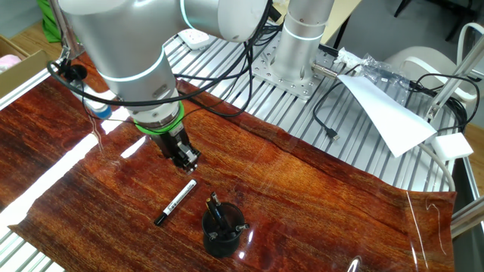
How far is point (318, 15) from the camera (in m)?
0.954
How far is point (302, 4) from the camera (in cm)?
94.3
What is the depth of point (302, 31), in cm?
99.6
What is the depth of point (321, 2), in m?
0.923
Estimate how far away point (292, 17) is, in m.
0.987
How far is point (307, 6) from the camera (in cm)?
93.8
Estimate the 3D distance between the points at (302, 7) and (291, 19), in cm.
5.6
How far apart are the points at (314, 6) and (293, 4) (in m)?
0.064
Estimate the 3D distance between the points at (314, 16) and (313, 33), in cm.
5.9
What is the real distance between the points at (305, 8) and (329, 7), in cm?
6.6
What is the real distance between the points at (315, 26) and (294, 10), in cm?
7.4
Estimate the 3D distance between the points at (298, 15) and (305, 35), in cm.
6.6
